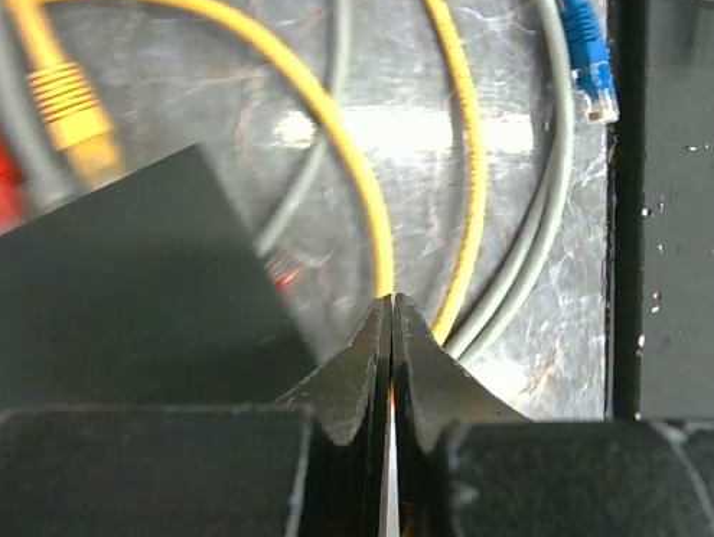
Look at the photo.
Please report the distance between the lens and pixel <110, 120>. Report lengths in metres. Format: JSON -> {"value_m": 0.189}
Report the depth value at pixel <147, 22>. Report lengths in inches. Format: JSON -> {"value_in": 7.4}
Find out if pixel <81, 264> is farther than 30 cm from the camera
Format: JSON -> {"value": false}
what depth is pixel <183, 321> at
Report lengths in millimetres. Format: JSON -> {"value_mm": 162}
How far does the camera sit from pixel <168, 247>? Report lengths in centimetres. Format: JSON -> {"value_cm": 16.1}
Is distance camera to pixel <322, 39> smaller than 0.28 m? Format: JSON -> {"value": true}
